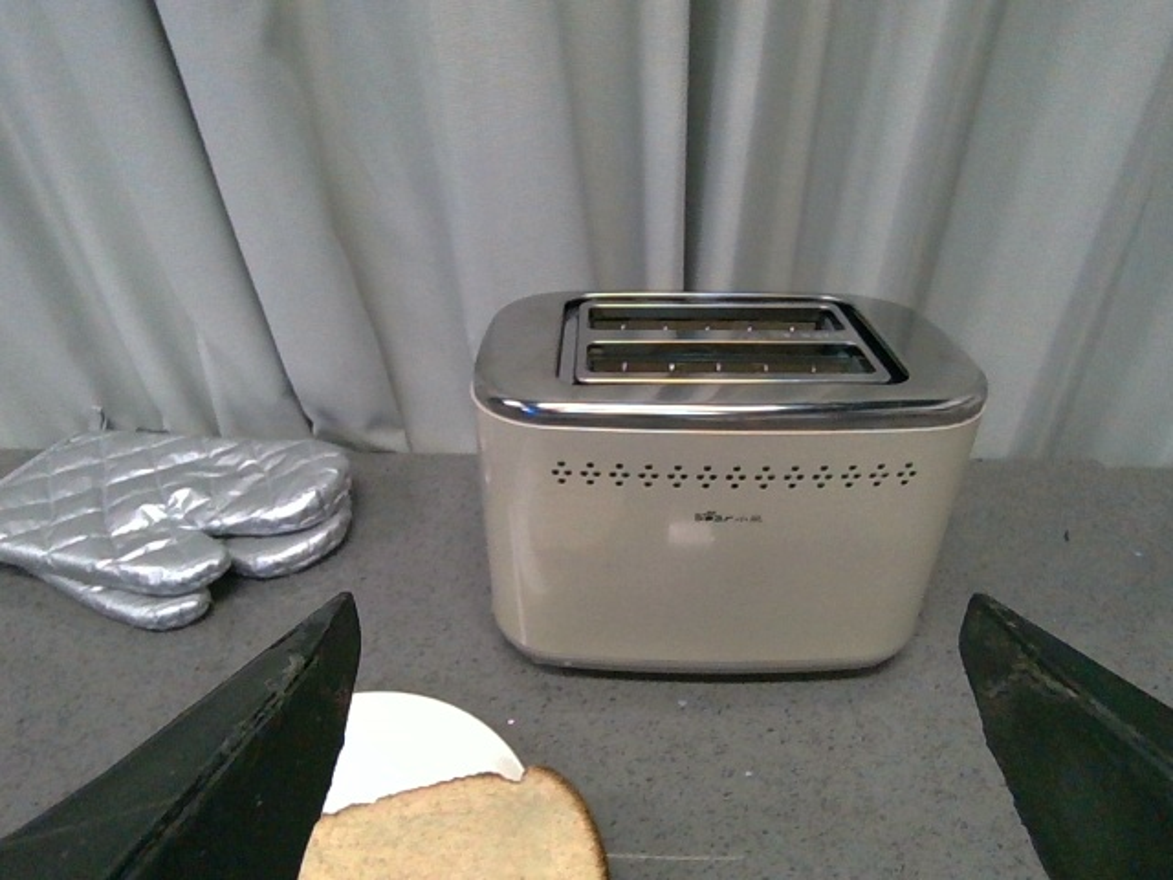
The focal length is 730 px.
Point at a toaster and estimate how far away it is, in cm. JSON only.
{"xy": [723, 472], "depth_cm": 33.0}
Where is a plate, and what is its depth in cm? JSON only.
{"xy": [409, 741], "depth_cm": 36.8}
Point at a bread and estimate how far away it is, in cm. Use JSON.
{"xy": [486, 825], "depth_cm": 31.3}
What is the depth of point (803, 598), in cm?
37.3
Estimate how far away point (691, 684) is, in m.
0.411
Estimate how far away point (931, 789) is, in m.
0.357
